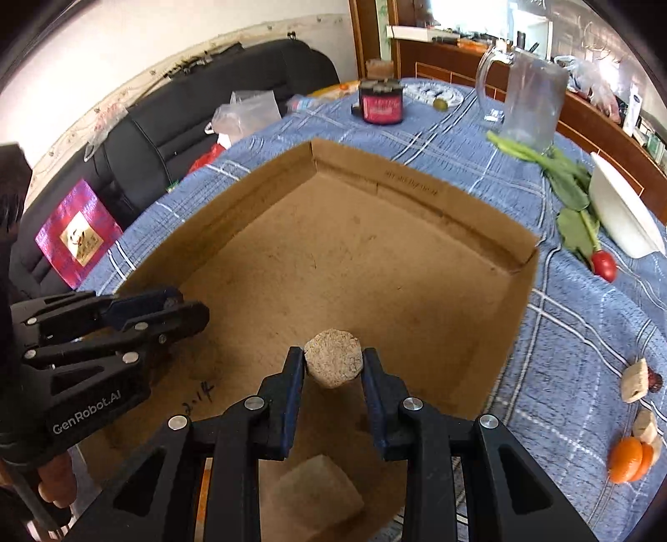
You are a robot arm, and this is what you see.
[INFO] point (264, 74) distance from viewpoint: 29.8in
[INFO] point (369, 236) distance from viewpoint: 7.1in
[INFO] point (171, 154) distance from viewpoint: 28.8in
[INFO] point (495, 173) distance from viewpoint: 8.2in
